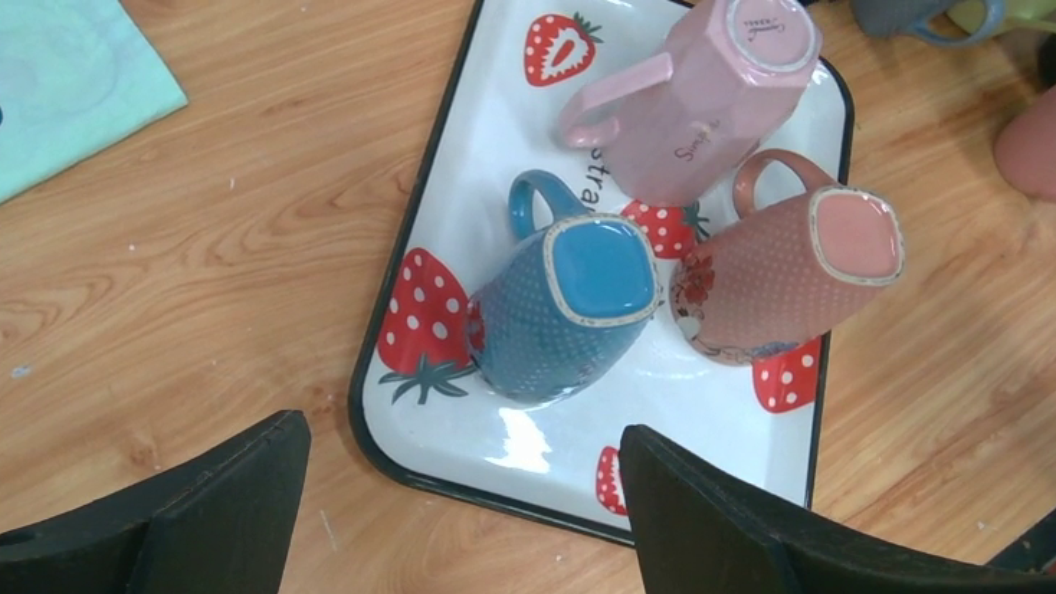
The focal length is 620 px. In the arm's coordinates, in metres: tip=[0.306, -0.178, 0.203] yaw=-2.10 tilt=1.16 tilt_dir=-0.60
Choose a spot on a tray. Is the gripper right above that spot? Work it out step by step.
Tray: at (461, 445)
Spot straight below the gripper: (409, 480)
Offset right in the picture ≈ 0.029 m
Offset up in the picture ≈ 0.020 m
Picture right, in the arm's axes = (cos(yaw), sin(yaw)) = (cos(-2.10), sin(-2.10)) = (-0.505, -0.863)
Picture up, in the arm's axes = (-sin(yaw), cos(yaw)) = (0.863, -0.505)
Move = offset right · picture right + offset up · picture up = 0.029 · (-0.505, -0.863) + 0.020 · (0.863, -0.505) = (0.003, -0.035) m
New position = tip + move = (0.306, -0.178) + (0.003, -0.035) = (0.309, -0.213) m
Length of the move = √(0.003² + (-0.035)²) = 0.035 m
Lined up (within 0.02 m)? 0.035 ≥ 0.02, so no
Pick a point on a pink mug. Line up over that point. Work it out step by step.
Pink mug: at (702, 99)
Spot straight below the gripper: (409, 480)
Offset right in the picture ≈ 0.132 m
Offset up in the picture ≈ 0.183 m
Picture right, in the arm's axes = (cos(yaw), sin(yaw)) = (cos(-2.10), sin(-2.10)) = (-0.505, -0.863)
Picture up, in the arm's axes = (-sin(yaw), cos(yaw)) = (0.863, -0.505)
Move = offset right · picture right + offset up · picture up = 0.132 · (-0.505, -0.863) + 0.183 · (0.863, -0.505) = (0.091, -0.206) m
New position = tip + move = (0.306, -0.178) + (0.091, -0.206) = (0.397, -0.384) m
Length of the move = √(0.091² + (-0.206)²) = 0.225 m
Lined up to begin with (within 0.02 m)? 0.225 ≥ 0.02, so no
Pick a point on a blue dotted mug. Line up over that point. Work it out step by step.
Blue dotted mug: at (563, 309)
Spot straight below the gripper: (409, 480)
Offset right in the picture ≈ 0.055 m
Offset up in the picture ≈ 0.063 m
Picture right, in the arm's axes = (cos(yaw), sin(yaw)) = (cos(-2.10), sin(-2.10)) = (-0.505, -0.863)
Picture up, in the arm's axes = (-sin(yaw), cos(yaw)) = (0.863, -0.505)
Move = offset right · picture right + offset up · picture up = 0.055 · (-0.505, -0.863) + 0.063 · (0.863, -0.505) = (0.027, -0.079) m
New position = tip + move = (0.306, -0.178) + (0.027, -0.079) = (0.333, -0.257) m
Length of the move = √(0.027² + (-0.079)²) = 0.083 m
Lined up to begin with (within 0.02 m)? 0.083 ≥ 0.02, so no
